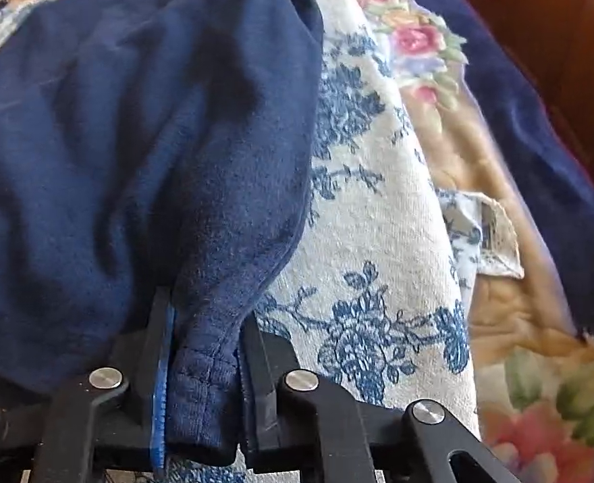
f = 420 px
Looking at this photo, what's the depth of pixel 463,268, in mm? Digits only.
412
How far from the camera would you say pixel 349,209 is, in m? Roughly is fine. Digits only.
0.16
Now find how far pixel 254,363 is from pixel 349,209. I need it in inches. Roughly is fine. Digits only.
4
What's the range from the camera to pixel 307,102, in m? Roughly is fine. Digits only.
0.15
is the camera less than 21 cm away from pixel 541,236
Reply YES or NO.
NO
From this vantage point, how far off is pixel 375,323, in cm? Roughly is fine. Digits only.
14
